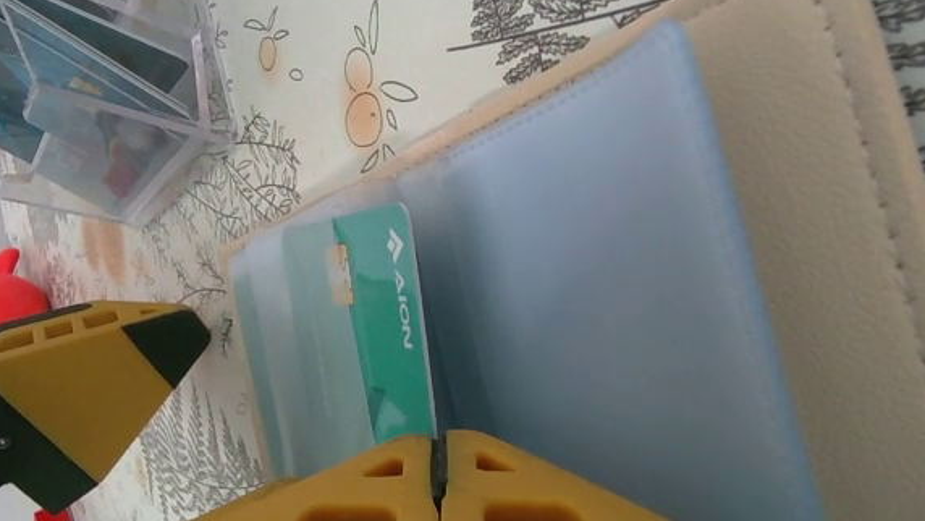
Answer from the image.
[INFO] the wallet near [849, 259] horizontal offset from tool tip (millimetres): 43 to the right
